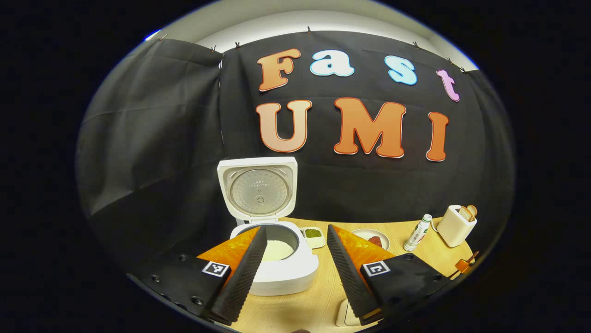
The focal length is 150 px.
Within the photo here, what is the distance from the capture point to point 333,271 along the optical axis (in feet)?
1.21

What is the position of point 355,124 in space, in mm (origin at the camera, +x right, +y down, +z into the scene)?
(290, -244, 635)

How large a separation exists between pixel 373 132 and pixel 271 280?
2.444ft

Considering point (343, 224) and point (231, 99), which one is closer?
point (343, 224)

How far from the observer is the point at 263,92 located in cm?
77.3

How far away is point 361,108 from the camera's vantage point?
60.4 cm

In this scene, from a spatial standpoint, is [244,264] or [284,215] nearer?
[244,264]

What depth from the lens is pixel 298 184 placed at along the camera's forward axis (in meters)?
0.83

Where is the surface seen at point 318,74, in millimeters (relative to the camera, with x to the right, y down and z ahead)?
(126, -574, 633)

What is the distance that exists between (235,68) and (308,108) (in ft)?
2.31

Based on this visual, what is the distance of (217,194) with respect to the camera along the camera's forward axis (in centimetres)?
88.6

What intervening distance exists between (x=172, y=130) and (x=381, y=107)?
3.457ft

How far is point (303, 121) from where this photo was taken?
0.73 metres

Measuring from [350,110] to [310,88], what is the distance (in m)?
0.25

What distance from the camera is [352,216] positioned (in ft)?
2.48

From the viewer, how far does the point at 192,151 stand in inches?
27.23

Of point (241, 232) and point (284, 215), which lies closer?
point (241, 232)
